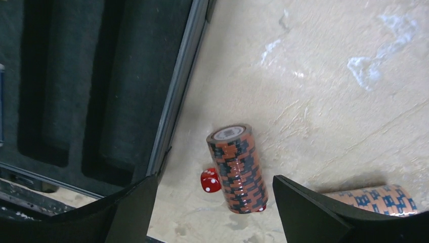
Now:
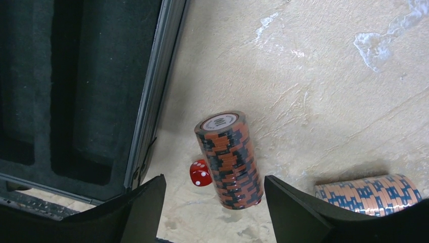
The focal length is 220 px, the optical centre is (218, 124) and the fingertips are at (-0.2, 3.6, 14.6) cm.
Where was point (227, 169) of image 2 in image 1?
[235, 175]
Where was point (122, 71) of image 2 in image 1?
[146, 87]
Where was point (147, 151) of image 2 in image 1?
[164, 158]
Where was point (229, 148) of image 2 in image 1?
[237, 156]
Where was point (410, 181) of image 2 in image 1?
[404, 191]
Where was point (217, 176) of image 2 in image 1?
[226, 181]
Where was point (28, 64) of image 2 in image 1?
[70, 81]
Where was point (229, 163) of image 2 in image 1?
[237, 170]
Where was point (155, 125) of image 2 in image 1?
[171, 135]
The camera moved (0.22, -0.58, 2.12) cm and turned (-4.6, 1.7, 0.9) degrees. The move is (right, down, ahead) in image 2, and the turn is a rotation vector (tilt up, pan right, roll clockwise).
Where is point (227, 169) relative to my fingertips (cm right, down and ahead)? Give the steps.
In image 1: (235, 175)
Lens distortion: small
With the camera's turn undone = (235, 175) rotated by (4.6, -1.7, -0.9) degrees = (229, 156)
Shift in y = 156 − 169 = -13 px
Pixels from centre = 156 − 124 = 32 px
Depth = (focal length × move down − pixels from centre × move ahead) / shift = (220 × (-0.58) − 32 × 2.12) / (-13) = (-127.6 − 67.84) / (-13) = -195.44 / (-13) = 15.0 cm
Right of the camera = (x − centre x) × depth / focal length = (227 − 218) × 15.0 / 220 = 0.6 cm
Down from the camera = (y − centre y) × depth / focal length = (169 − 124) × 15.0 / 220 = 3.1 cm
Offset = (right, down, depth) − fingertips = (0.6, 3.1, 15.0) − (-0.2, 3.6, 14.6) = (0.8, -0.5, 0.4) cm
Between the fingers? maybe
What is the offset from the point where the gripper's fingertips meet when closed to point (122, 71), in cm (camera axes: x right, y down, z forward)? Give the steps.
In image 1: (146, 87)
Lens distortion: small
With the camera's turn undone = (146, 87) rotated by (4.6, -1.7, -0.9) degrees = (137, 69)
Shift in x = 137 − 122 = 15 px
Pixels from centre = 137 − 218 = -81 px
Depth = (focal length × move right − pixels from centre × move ahead) / shift = (220 × 0.22 − (-81) × 2.12) / 15 = (48.4 − (-171.72)) / 15 = 220.12 / 15 = 14.7 cm
Right of the camera = (x − centre x) × depth / focal length = (122 − 218) × 14.7 / 220 = -6.4 cm
Down from the camera = (y − centre y) × depth / focal length = (71 − 124) × 14.7 / 220 = -3.5 cm
Offset = (right, down, depth) − fingertips = (-6.4, -3.5, 14.7) − (-0.2, 3.6, 14.6) = (-6.2, -7.1, 0.1) cm
Between the fingers? no
